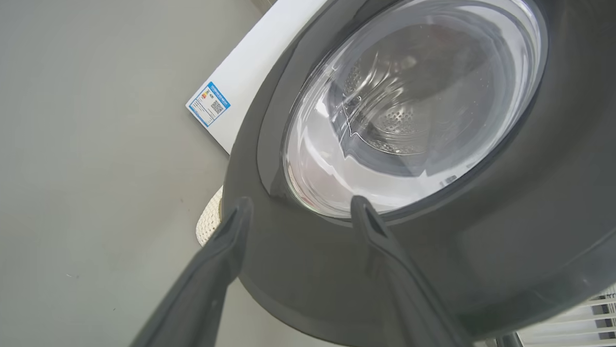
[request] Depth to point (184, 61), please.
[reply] 739 mm, roughly.
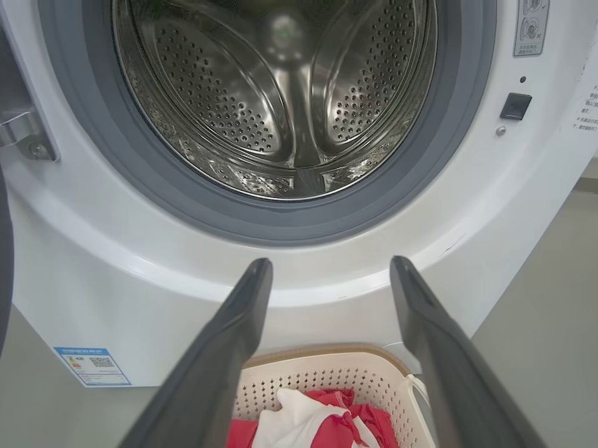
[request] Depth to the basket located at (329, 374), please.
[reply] 437 mm, roughly.
